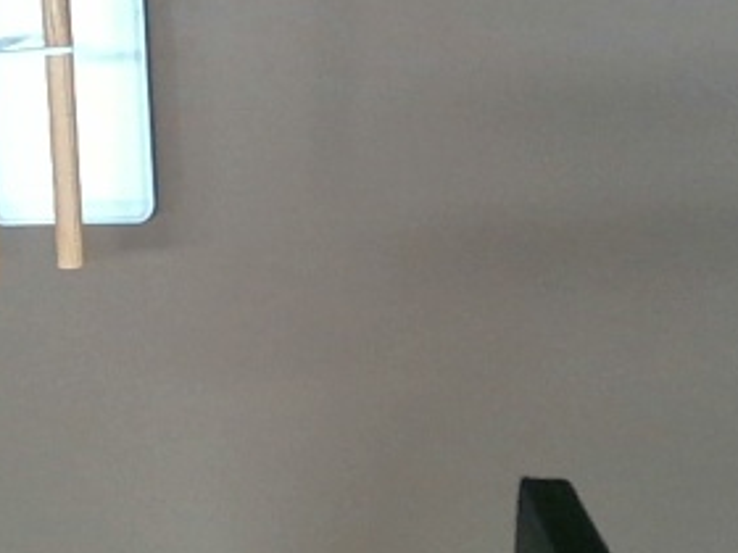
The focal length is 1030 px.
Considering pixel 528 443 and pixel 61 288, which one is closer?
pixel 61 288

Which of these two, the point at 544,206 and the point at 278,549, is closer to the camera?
the point at 544,206

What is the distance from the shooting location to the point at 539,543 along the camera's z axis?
5.73 inches

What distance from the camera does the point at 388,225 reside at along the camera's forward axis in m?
0.657

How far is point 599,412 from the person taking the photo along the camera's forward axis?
27.58 inches

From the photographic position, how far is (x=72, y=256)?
0.555m

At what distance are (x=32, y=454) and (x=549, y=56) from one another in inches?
16.83

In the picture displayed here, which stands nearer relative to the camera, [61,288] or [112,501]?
[61,288]

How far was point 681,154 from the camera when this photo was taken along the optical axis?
65.5cm

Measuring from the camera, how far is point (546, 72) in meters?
0.636

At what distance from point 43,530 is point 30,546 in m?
0.015

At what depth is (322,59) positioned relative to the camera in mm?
625

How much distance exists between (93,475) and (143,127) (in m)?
0.241

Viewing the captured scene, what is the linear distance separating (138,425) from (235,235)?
14.6cm

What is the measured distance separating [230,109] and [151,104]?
0.164ft

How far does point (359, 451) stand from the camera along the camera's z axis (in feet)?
2.295

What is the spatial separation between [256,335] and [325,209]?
0.313ft

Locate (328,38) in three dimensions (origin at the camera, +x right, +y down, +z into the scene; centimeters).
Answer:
(-2.6, -14.8, 62.2)

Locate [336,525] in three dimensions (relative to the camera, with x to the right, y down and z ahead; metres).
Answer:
(-0.024, 0.166, 0.713)

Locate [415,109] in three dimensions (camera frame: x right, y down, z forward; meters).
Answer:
(0.028, -0.105, 0.637)

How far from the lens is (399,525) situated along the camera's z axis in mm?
716
